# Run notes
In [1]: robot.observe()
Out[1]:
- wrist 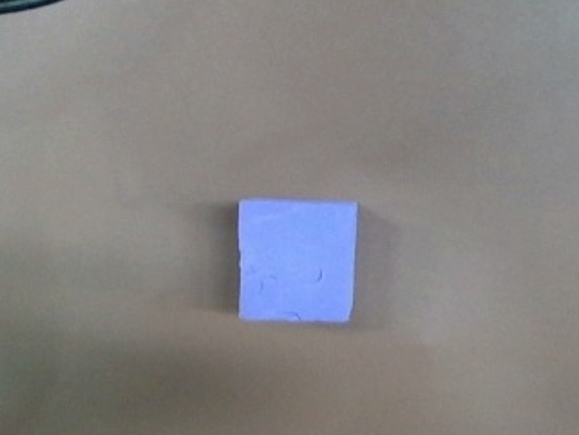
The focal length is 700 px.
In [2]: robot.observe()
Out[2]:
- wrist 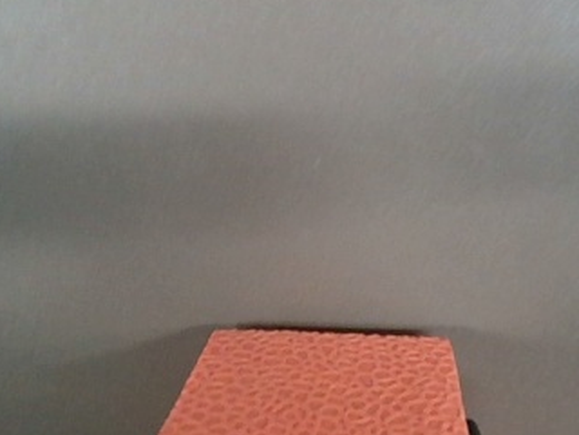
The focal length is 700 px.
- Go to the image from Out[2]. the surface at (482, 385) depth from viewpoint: 186 mm
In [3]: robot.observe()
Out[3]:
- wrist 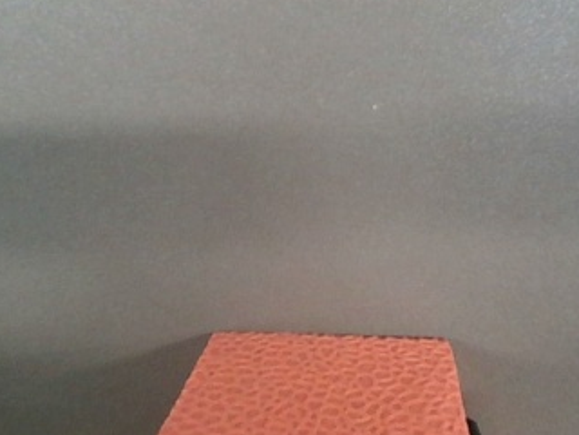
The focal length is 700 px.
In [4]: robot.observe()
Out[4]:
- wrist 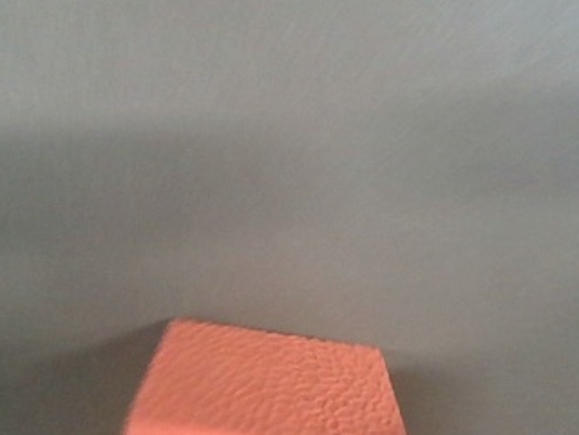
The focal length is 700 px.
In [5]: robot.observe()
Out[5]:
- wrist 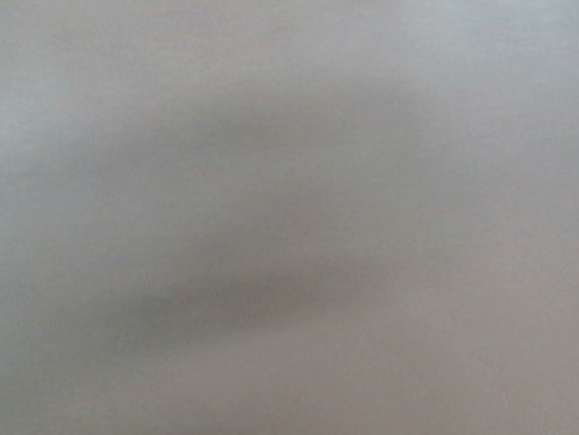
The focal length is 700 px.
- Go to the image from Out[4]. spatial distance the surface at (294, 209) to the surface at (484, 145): 55 mm
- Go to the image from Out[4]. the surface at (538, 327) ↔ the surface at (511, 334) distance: 8 mm
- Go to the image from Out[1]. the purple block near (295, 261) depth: 364 mm
